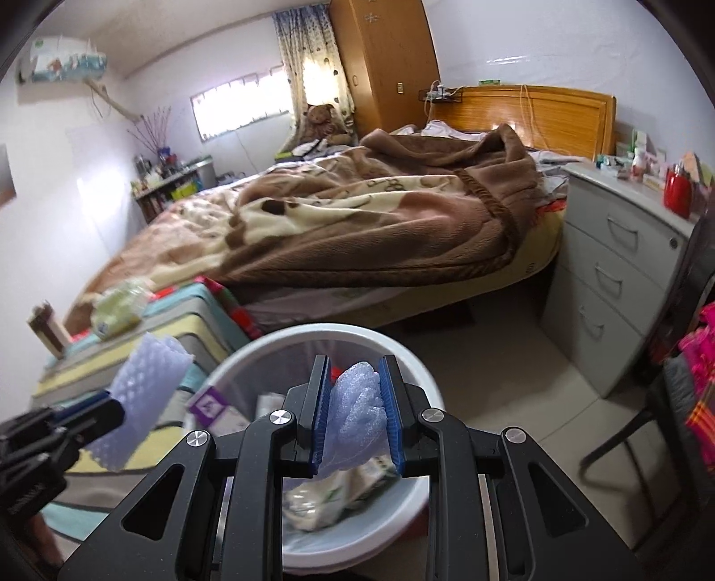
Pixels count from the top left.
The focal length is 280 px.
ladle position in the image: Can't see any ladle.
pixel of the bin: (268,344)
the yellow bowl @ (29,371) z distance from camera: Not in the image.
